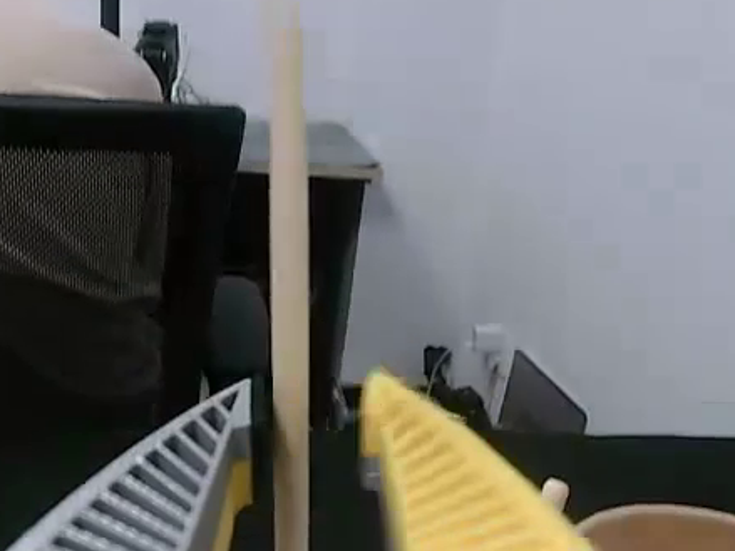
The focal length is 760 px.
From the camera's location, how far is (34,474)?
0.45 metres

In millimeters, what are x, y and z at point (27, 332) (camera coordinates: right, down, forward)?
(-269, 45, 587)

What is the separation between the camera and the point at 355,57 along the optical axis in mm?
1698

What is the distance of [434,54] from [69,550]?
5.606ft

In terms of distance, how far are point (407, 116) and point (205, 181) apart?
1.20 meters

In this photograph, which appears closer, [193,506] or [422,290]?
[193,506]

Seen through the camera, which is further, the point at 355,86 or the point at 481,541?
the point at 355,86

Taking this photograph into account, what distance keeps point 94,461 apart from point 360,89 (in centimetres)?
136.4

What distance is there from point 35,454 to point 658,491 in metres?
0.41

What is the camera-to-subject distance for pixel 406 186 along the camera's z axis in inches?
70.19

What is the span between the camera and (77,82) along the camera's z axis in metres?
0.61

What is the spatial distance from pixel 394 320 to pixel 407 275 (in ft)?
0.40

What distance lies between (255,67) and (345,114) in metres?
0.23

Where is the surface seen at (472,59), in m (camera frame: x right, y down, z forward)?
(0.232, -0.478, 1.701)

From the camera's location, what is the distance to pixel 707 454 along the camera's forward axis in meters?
0.59

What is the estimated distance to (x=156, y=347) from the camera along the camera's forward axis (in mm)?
644

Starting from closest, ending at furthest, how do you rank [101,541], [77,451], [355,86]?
1. [101,541]
2. [77,451]
3. [355,86]

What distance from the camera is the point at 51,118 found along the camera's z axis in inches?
20.69

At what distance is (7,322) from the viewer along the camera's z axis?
579 mm

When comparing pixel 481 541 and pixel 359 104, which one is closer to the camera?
pixel 481 541

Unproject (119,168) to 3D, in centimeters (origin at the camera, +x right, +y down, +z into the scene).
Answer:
(-18.7, -8.1, 56.3)

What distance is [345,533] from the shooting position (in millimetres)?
445

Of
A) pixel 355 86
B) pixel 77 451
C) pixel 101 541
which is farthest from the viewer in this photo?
pixel 355 86
